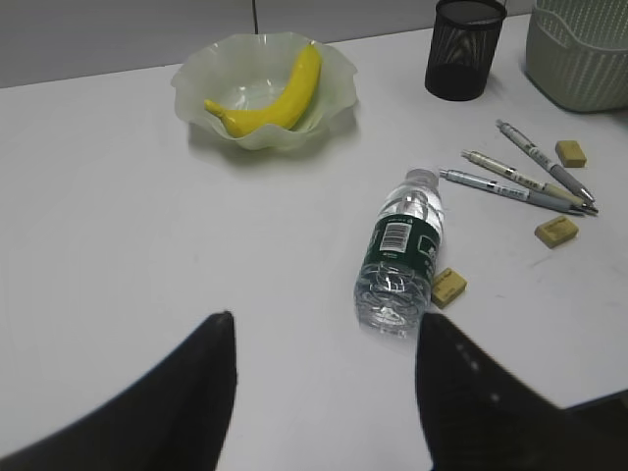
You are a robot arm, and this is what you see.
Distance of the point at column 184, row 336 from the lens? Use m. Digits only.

0.390

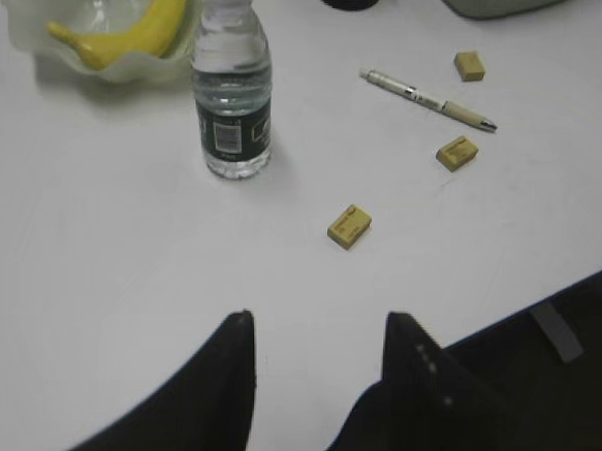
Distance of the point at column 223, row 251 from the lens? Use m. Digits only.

0.398

